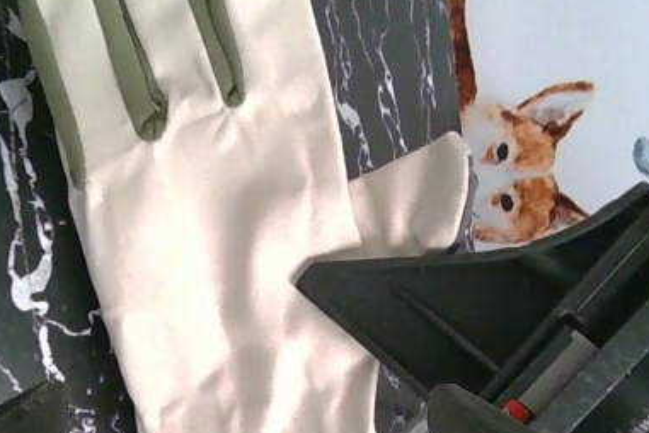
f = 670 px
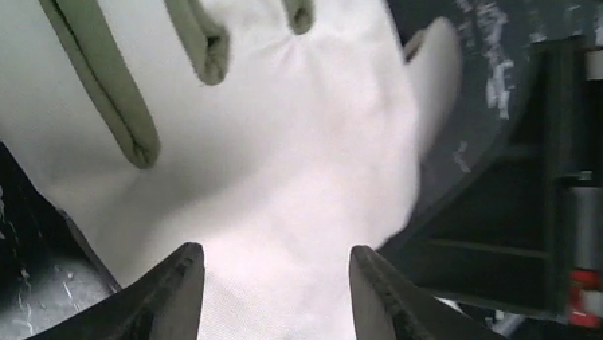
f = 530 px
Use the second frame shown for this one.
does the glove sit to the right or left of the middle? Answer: Left
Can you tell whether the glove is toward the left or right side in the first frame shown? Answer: Left
